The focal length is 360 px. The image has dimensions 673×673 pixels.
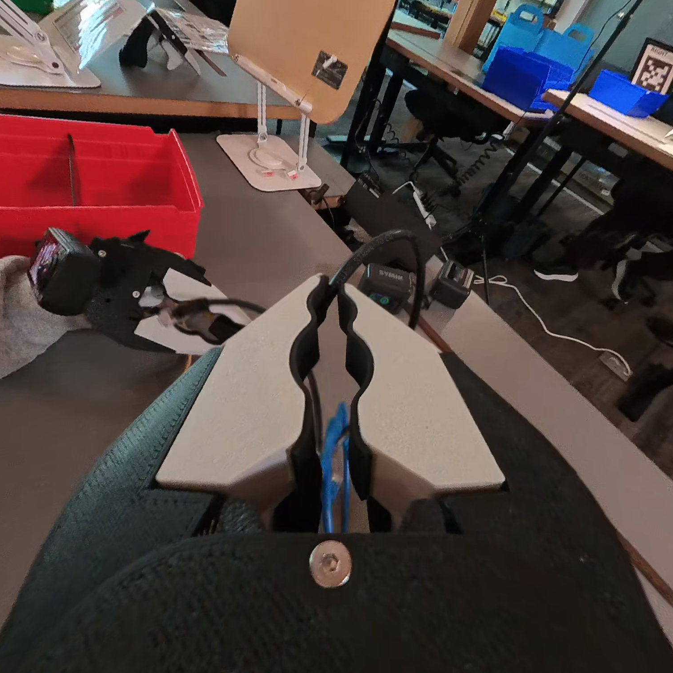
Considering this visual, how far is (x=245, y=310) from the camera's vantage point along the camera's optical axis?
497mm

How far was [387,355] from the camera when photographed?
9.5cm

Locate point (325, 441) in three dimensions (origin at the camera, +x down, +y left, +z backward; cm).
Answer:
(11.7, 1.1, -41.9)

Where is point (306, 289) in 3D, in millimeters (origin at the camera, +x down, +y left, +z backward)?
(-17, 10, -124)

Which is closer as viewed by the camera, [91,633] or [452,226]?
[91,633]

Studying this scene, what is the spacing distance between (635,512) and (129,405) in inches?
24.75

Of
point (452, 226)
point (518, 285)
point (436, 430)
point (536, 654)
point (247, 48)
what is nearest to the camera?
point (536, 654)

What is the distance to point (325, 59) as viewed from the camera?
57.6 cm

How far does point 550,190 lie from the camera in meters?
3.191

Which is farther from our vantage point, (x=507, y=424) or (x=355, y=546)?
(x=507, y=424)

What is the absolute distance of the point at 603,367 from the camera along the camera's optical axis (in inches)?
71.07

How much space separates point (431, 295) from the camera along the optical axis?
2.057 ft

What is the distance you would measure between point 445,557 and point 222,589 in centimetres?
3.1

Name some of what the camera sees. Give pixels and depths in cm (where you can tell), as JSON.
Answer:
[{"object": "red bin", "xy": [44, 182], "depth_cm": 52.9}, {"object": "white stand", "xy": [309, 19], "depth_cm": 57.6}, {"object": "black cord", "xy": [362, 251]}]

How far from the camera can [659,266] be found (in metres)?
1.924

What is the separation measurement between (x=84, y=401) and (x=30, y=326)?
8.9 centimetres

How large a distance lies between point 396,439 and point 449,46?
2.938 meters

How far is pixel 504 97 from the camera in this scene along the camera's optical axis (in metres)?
1.586
